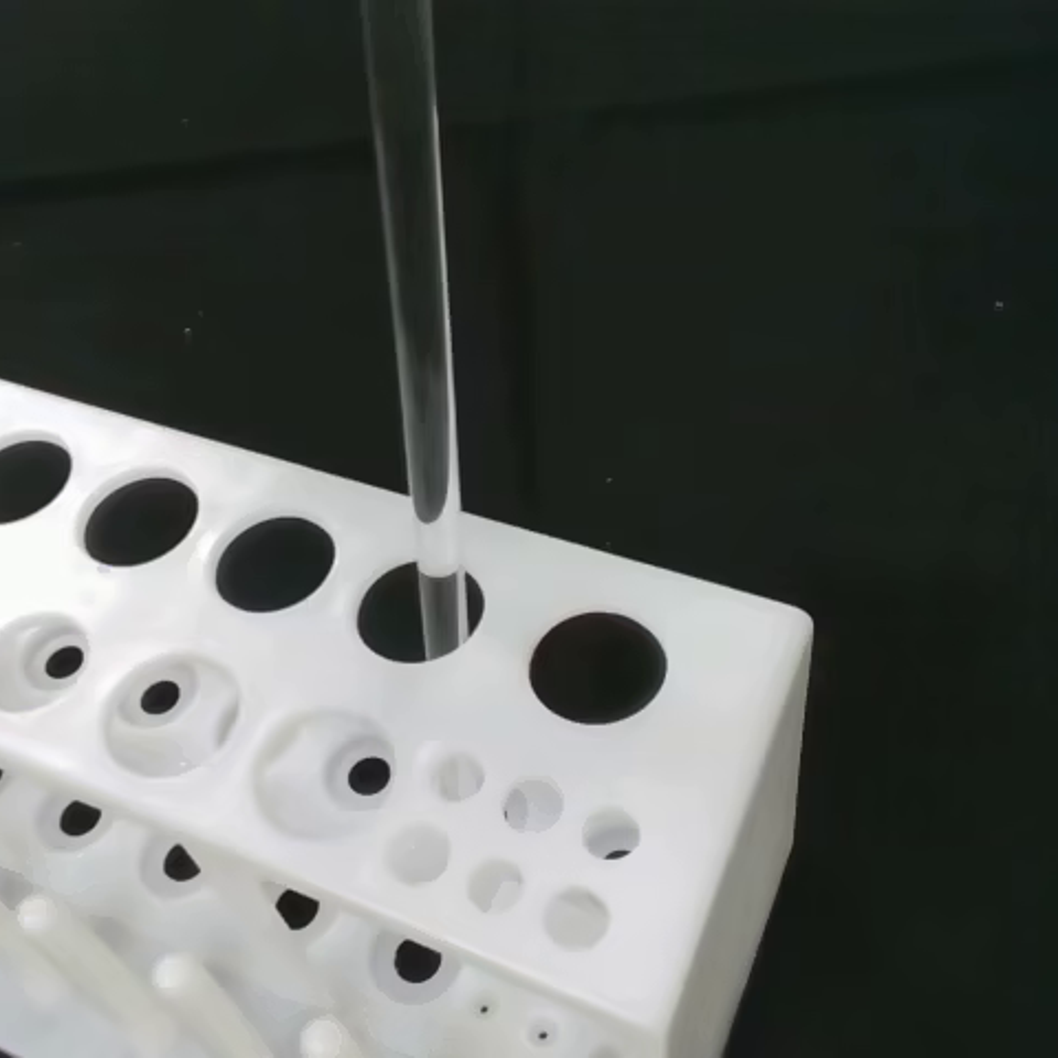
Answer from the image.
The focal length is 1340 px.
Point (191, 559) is 8.8 centimetres above the tabletop.
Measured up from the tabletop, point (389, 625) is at 7.9 centimetres.
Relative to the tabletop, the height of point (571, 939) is 8.7 centimetres.
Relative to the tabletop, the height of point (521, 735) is 8.8 centimetres.
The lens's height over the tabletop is 27.1 centimetres.
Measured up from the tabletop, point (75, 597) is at 8.8 centimetres.
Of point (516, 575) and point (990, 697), point (990, 697) is lower.
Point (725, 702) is 8.8 centimetres above the tabletop.
